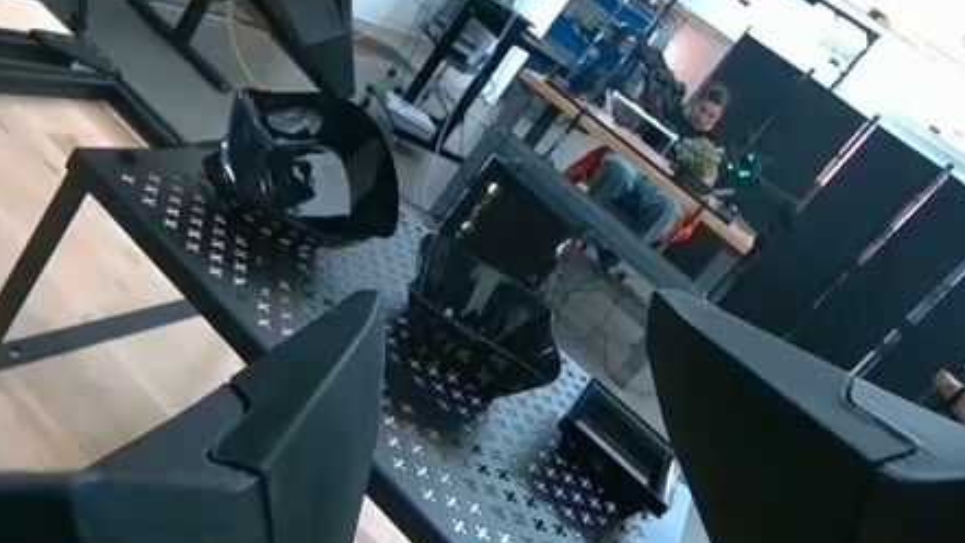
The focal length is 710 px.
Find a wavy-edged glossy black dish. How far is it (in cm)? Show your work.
Pixel: (298, 160)
Edge pixels: (230, 122), (397, 199)
Apparent size = √((397 − 230)² + (199 − 122)²) = 184 px
Real size ≈ 9.4 cm
Distance from the camera = focal length × real size / apparent size = 710 × 9.4 / 184 = 36.3 cm
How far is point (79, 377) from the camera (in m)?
0.390
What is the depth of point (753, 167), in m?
3.269
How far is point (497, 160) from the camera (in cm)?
308.7
